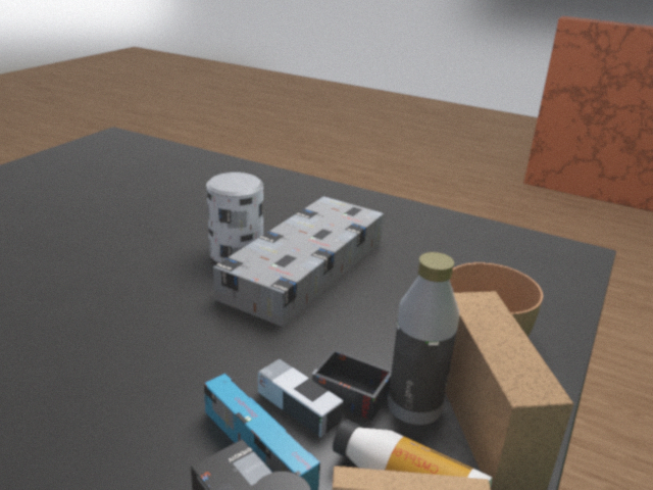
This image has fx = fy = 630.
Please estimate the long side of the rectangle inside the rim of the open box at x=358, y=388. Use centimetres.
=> ~6.2 cm
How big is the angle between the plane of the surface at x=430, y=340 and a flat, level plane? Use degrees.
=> ~90 degrees
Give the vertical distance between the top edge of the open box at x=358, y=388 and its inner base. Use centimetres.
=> ~2.6 cm
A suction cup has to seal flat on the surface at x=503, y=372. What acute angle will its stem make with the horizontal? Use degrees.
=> ~90 degrees
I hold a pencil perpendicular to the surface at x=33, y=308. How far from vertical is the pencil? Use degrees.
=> ~0 degrees
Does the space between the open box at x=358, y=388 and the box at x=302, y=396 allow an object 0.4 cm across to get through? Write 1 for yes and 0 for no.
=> 1
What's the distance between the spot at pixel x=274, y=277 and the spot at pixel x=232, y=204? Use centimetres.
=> ~12.4 cm
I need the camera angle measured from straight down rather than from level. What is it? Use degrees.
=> ~62 degrees
